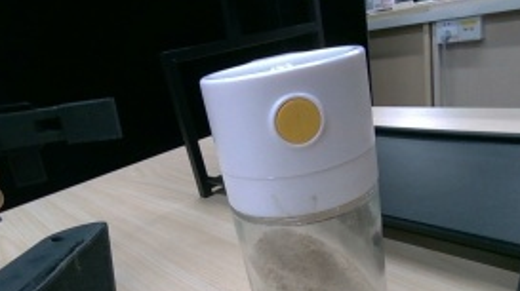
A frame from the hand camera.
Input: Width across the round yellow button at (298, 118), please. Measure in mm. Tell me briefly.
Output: The round yellow button at (298, 118) is approximately 16 mm in width.
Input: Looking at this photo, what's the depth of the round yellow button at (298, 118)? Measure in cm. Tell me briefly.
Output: The distance between the lens and the round yellow button at (298, 118) is 15 cm.
